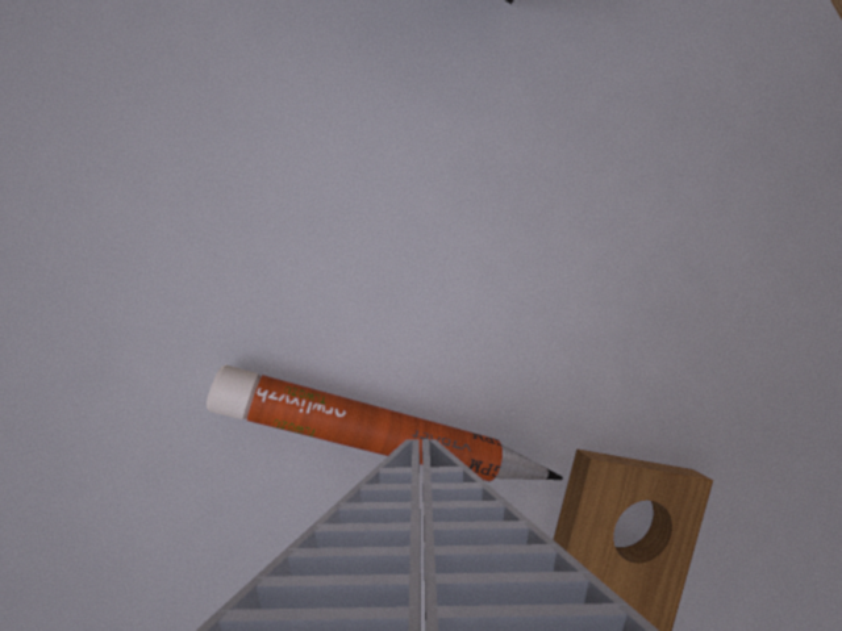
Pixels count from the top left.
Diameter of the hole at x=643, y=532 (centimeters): 2 centimetres
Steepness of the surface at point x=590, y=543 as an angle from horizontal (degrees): 0 deg
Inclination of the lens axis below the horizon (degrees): 77 deg
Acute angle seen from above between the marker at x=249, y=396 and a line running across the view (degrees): 19 deg
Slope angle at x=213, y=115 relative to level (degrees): 0 deg
